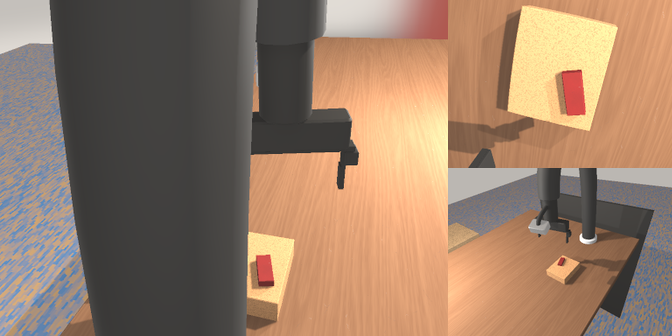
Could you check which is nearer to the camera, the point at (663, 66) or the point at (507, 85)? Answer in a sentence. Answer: It looks like the point at (663, 66) is nearer.
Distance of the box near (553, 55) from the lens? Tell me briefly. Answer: Looks like 210 mm.
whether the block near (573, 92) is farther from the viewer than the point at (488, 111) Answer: No.
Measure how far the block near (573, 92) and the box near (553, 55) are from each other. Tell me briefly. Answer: roughly 39 mm
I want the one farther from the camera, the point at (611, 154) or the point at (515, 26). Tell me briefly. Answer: Looks like the point at (611, 154).
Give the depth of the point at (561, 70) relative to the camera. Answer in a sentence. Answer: That's 214 mm.
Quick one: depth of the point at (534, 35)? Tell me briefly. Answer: Somewhere near 206 mm.
